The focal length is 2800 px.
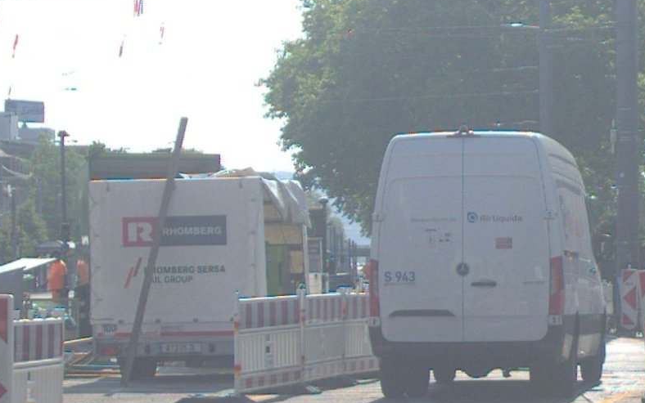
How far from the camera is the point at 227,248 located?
109ft

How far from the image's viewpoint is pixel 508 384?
29433 mm

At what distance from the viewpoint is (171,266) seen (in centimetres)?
3318

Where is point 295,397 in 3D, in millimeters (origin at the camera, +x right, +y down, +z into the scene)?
(-261, 1923, 27642)

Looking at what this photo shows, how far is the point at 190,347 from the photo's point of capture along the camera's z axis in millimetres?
33538

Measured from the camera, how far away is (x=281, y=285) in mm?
33221

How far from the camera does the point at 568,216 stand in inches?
1062

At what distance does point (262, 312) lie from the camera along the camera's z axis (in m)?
33.3

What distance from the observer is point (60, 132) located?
15540 mm

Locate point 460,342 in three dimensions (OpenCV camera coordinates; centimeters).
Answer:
(132, 136, 2698)

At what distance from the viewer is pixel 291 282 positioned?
109 feet
